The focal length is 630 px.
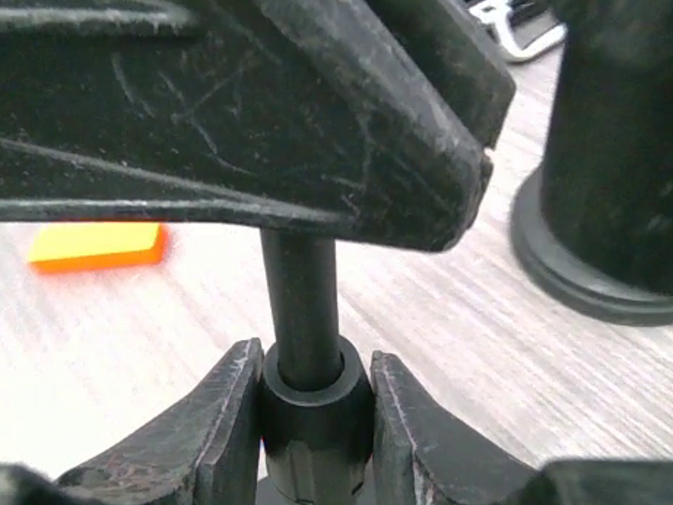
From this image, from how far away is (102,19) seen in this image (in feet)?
0.204

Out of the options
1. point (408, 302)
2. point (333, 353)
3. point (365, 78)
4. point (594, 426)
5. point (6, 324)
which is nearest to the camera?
point (365, 78)

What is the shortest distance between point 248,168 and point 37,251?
33.0cm

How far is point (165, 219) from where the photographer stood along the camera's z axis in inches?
3.03

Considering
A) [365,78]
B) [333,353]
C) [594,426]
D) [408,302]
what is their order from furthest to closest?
[408,302]
[594,426]
[333,353]
[365,78]

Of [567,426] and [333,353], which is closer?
[333,353]

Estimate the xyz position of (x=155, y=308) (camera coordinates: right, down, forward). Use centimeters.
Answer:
(-9.7, 3.0, 33.5)

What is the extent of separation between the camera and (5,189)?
7.6 centimetres

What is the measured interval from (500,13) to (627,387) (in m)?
0.258

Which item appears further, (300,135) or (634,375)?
(634,375)

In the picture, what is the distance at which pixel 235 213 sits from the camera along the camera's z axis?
75 millimetres

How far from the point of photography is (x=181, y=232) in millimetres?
369

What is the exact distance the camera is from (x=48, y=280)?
360 millimetres

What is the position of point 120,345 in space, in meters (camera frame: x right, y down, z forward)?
(-0.112, 0.048, 0.322)

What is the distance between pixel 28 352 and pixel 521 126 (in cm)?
30.9

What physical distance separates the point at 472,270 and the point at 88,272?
0.704 feet

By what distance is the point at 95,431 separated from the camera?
0.291 meters

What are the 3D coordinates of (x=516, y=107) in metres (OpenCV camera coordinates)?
(0.112, -0.090, 0.400)

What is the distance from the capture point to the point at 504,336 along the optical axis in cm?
29.5

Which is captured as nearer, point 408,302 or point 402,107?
point 402,107

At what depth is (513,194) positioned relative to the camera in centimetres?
35.1

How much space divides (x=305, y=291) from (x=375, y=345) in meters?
0.195

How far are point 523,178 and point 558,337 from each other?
0.106 meters
